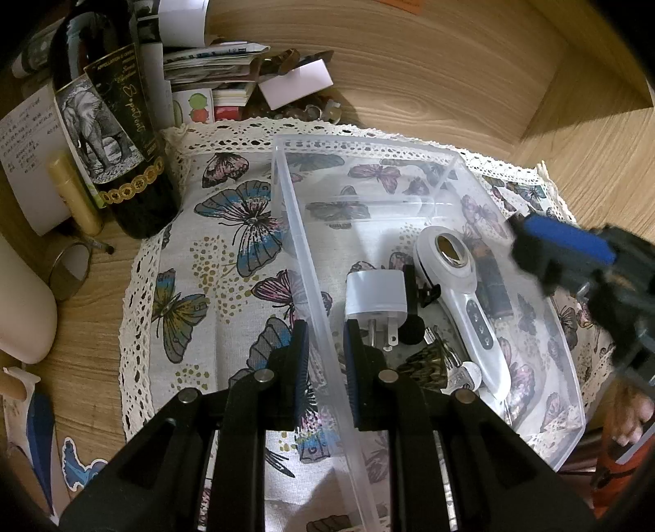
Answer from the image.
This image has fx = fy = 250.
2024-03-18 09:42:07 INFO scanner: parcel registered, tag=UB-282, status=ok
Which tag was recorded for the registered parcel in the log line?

UB-282

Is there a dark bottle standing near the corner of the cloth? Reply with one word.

Yes

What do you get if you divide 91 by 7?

13

So is the butterfly-print cloth at <229, 254> further from the camera than 100 mm, would you say?

Yes

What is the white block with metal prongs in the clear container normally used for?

It is normally plugged into a wall socket to power or charge a device.

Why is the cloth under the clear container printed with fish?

The cloth is actually printed with butterflies, not fish.

